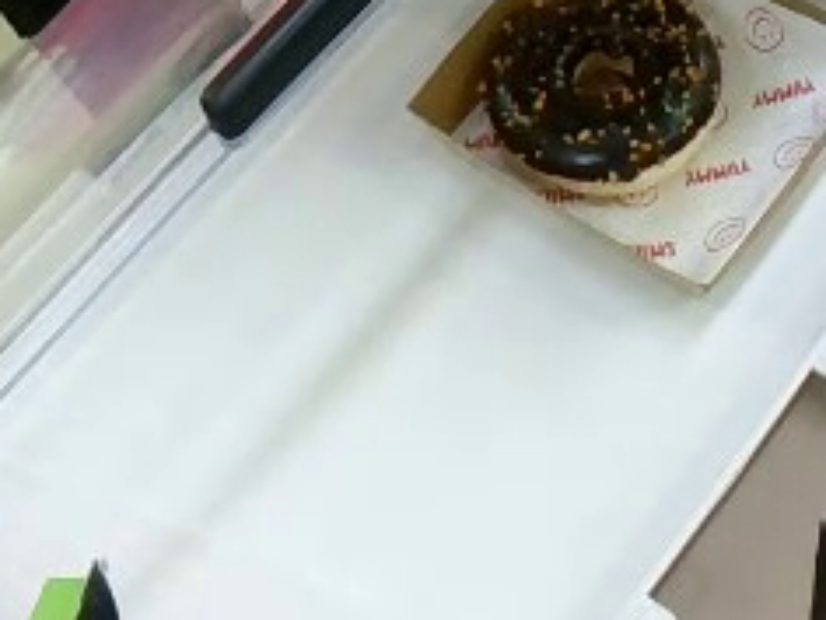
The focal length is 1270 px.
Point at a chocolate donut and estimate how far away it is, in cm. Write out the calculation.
Pixel: (600, 82)
Endpoints: (491, 47), (707, 119)
Span in the image = sqrt((707 - 491)**2 + (119 - 47)**2) = 228 px
Real span ~ 9.1 cm
Distance = focal length * real span / span in the image = 1270 * 9.1 / 228 = 50.7 cm
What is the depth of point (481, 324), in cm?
47.8
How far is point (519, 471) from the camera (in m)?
0.45
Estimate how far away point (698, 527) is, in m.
0.41
